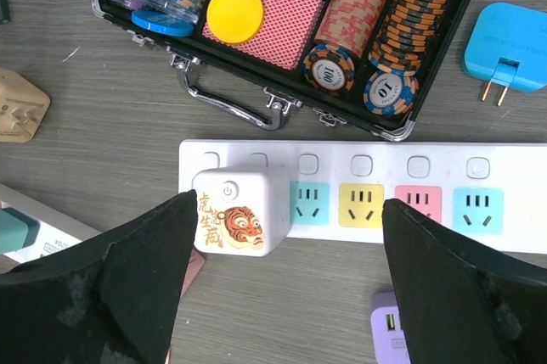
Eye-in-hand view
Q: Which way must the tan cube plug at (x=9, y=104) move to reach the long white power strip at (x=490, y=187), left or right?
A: Right.
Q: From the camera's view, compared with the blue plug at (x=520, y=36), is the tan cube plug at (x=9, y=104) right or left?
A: Left.
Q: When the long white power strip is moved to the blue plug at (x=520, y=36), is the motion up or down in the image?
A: Up.
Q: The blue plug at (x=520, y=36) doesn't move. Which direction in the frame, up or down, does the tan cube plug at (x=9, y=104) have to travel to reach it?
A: Up.
